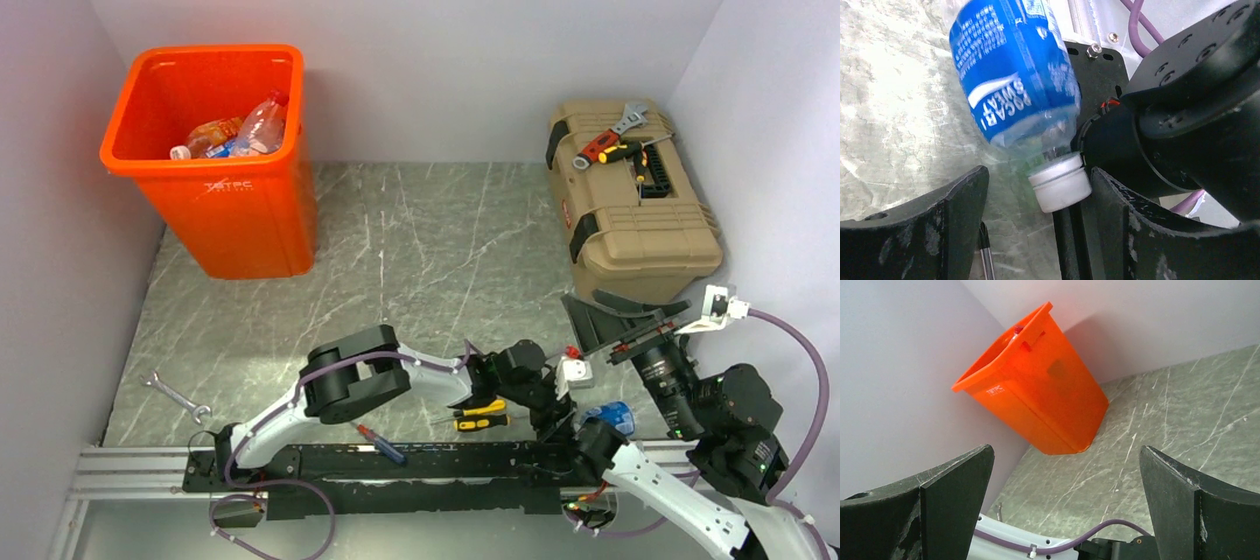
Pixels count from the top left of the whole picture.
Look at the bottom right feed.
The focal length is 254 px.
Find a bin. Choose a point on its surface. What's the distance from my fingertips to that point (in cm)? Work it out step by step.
Where the fingertips would meet: pixel (1066, 450), depth ≈ 14.9 cm
Bin: pixel (1034, 384), depth ≈ 66.0 cm
Forward = object depth − fingertip depth = 66.0 − 14.9 = 51.1 cm
Right of the fingertips ≈ -10.3 cm
Down from the fingertips ≈ -10.6 cm
Distance = √(forward² + right² + down²) = √(51.1² + (-10.3)² + (-10.6)²) = 53.2 cm
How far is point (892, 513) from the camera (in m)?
0.069
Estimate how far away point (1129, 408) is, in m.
0.798
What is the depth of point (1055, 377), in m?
0.711
